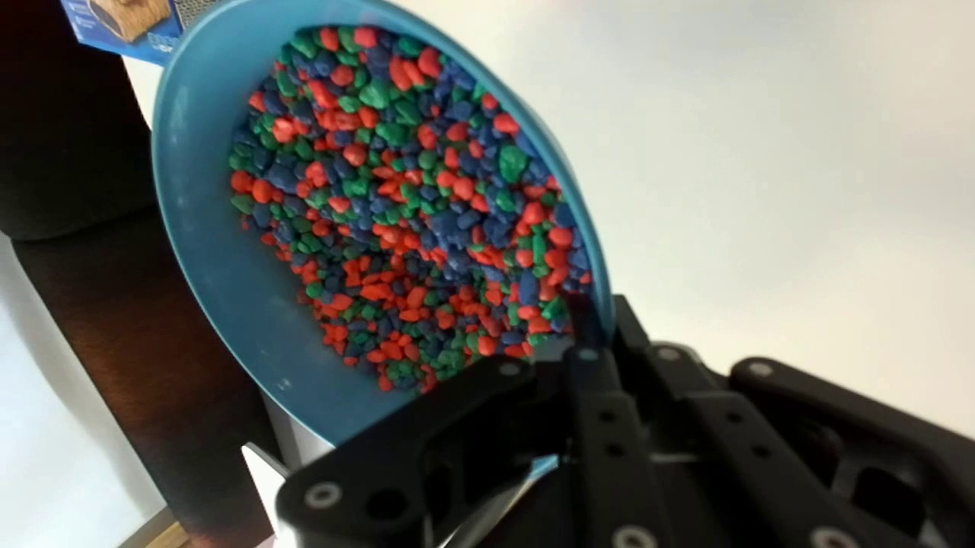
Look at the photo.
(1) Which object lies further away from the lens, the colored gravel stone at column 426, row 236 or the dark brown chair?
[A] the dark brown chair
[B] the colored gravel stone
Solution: [A] the dark brown chair
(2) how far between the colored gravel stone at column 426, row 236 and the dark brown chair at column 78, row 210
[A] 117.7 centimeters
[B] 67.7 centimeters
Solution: [A] 117.7 centimeters
